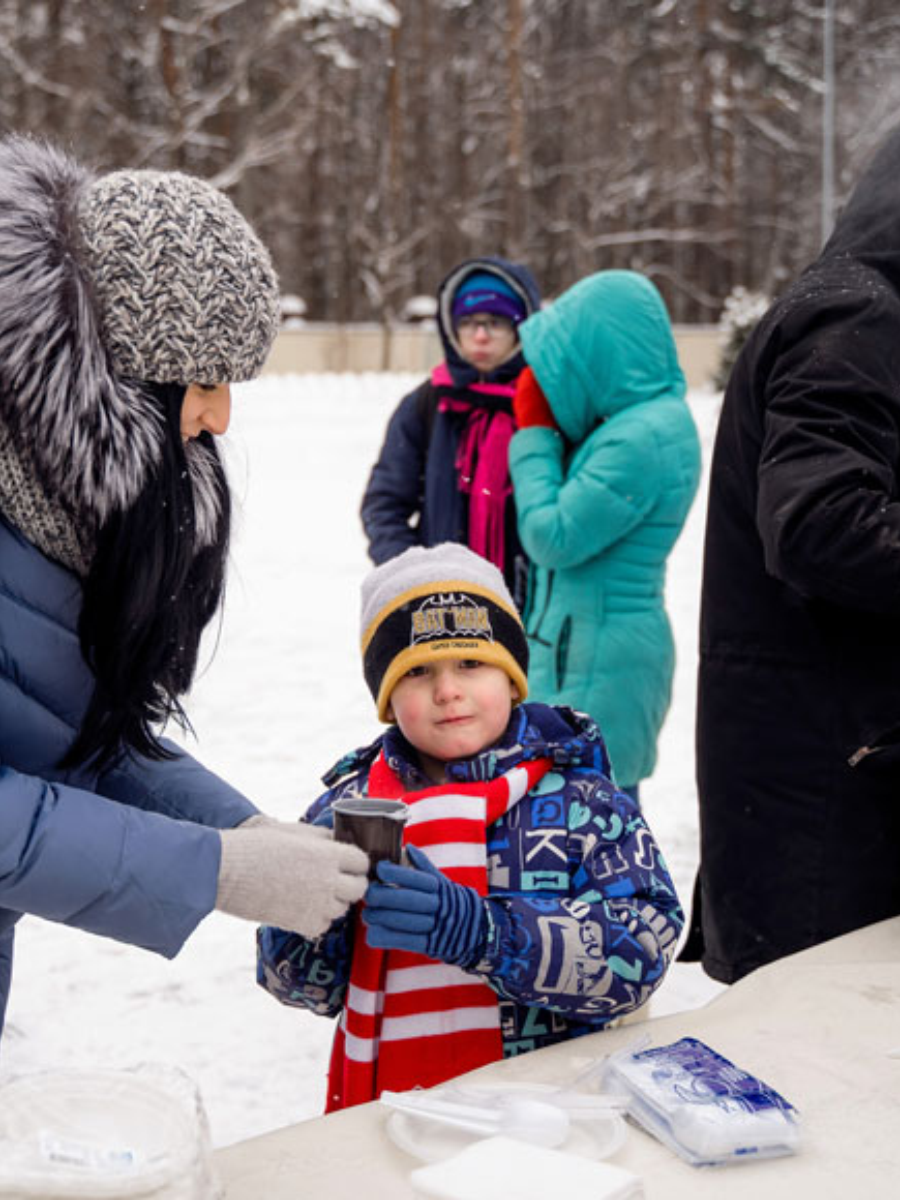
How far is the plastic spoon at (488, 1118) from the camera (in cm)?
143.1
